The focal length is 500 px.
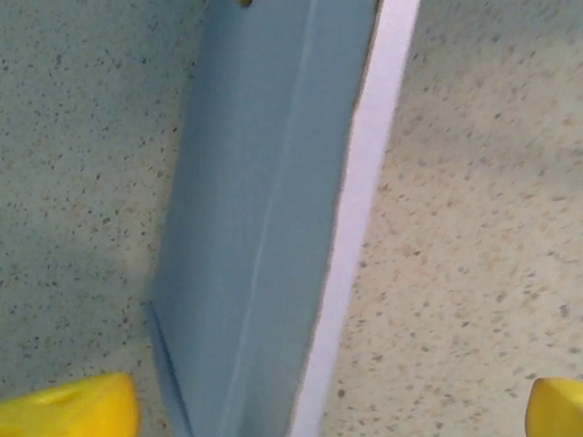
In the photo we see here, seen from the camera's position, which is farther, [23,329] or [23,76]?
[23,76]

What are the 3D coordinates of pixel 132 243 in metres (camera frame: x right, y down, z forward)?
(-0.088, 0.014, 0.280)

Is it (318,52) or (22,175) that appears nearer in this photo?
(318,52)

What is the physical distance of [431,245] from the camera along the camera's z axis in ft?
0.794

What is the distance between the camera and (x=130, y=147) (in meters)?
0.298

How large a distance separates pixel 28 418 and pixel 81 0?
332mm

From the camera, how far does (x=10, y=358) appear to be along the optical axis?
10.91 inches

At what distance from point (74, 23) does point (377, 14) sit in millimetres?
310

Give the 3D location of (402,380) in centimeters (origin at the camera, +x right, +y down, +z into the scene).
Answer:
(5.2, 7.6, 22.8)

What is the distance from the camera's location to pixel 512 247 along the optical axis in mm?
233

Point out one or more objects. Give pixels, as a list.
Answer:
- flattened paper box (273,236)

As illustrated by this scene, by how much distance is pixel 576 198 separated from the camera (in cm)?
23.2

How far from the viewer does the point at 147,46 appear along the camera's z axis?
0.315 m

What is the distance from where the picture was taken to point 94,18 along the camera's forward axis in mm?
332

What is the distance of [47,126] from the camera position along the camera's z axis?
31.6 cm

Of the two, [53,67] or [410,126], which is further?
[53,67]

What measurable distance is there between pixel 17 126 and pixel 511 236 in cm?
30.0

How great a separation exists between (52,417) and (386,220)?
0.646 feet
